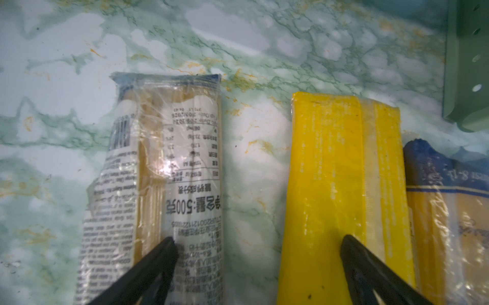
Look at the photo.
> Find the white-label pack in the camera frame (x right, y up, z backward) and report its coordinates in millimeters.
(-50, -20, -96)
